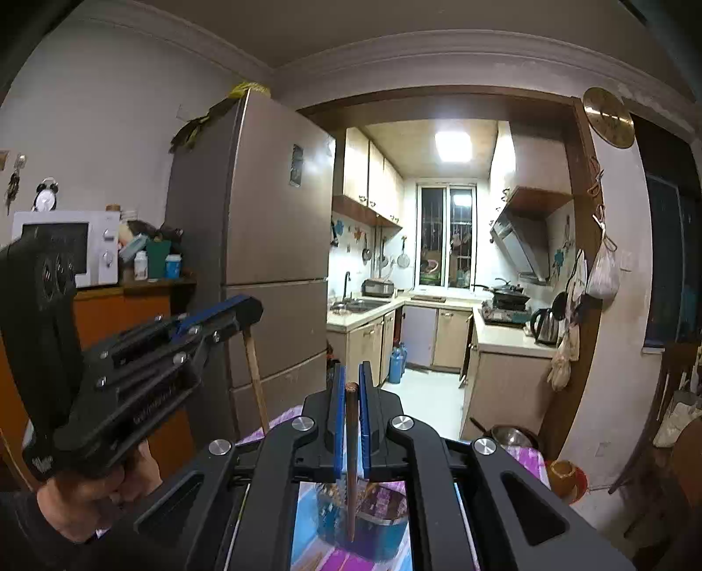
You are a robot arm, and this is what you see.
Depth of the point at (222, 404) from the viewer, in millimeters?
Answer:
857 mm
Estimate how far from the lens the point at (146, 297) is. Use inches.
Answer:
28.5 in
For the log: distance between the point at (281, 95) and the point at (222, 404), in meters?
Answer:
1.843 m
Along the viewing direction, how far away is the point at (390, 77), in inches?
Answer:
43.5 in
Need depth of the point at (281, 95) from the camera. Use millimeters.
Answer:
1409 mm
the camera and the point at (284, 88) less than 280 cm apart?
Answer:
Yep
